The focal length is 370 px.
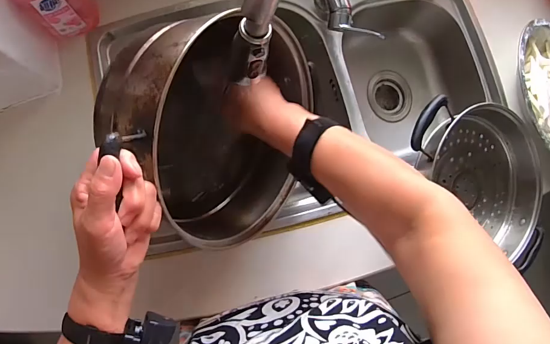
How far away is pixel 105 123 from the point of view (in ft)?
1.149

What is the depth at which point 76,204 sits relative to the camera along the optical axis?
282 millimetres

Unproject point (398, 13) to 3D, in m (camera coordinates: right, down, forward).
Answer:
(0.295, -0.328, 0.744)

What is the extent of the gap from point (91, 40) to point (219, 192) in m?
0.354

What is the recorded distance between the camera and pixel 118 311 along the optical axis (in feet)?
1.018

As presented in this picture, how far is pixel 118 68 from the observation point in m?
0.362

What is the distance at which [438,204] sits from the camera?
0.295m

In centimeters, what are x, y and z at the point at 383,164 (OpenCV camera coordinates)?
(10.1, -0.5, 33.6)

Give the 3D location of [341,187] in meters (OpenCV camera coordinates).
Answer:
(0.065, 0.015, 0.356)

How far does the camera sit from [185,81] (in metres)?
0.488

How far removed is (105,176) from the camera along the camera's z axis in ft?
0.845

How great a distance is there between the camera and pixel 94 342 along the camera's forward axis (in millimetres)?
294

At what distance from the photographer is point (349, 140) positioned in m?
0.358

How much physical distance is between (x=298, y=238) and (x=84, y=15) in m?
0.501
